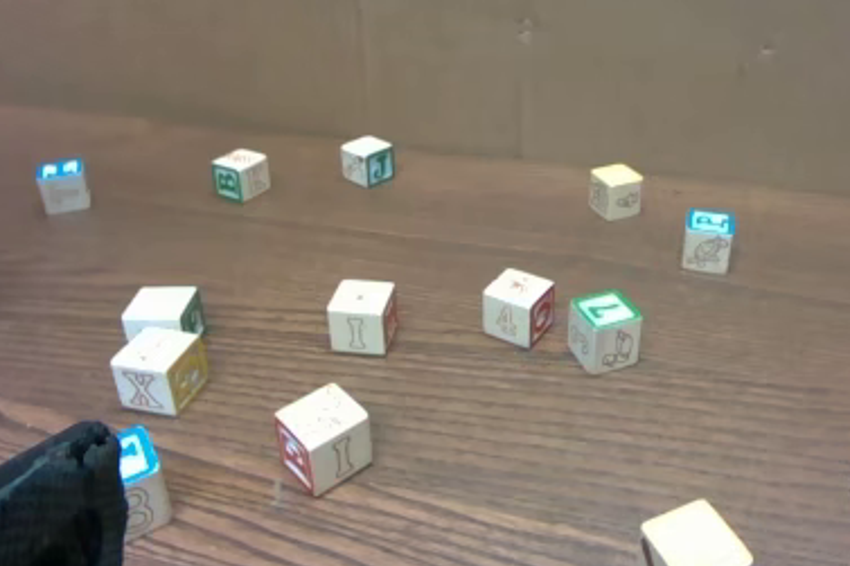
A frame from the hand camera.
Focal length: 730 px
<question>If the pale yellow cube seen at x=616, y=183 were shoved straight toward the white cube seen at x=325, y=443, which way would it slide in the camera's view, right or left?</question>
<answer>left</answer>
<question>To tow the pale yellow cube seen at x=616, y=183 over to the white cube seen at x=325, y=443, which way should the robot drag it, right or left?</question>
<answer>left</answer>
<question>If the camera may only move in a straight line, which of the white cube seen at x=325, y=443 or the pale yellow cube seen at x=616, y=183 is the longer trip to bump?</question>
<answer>the pale yellow cube</answer>
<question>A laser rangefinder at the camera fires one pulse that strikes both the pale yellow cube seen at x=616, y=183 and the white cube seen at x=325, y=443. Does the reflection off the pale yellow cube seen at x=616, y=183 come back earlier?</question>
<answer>no</answer>
